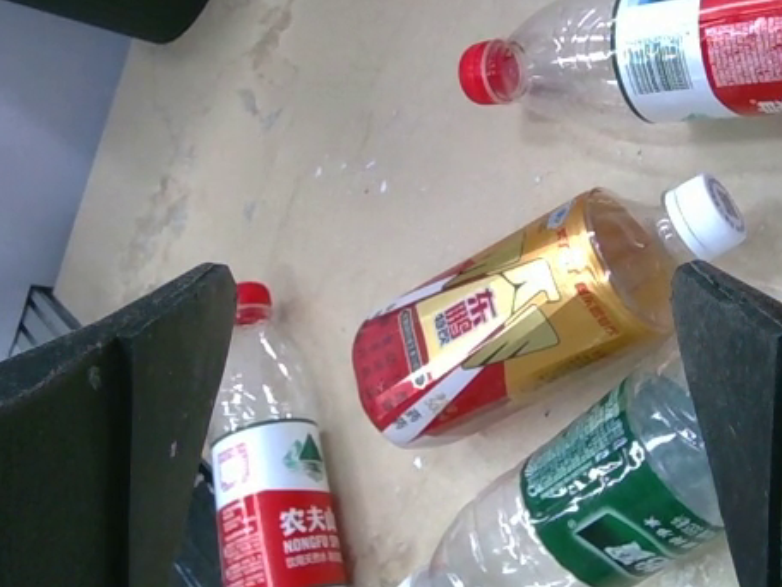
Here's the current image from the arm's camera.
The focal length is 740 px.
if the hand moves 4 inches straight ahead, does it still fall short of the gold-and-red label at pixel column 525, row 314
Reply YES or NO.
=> NO
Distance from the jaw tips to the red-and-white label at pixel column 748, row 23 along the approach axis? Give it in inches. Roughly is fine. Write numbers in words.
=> five inches
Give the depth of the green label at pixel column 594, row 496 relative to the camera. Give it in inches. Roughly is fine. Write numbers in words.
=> ten inches
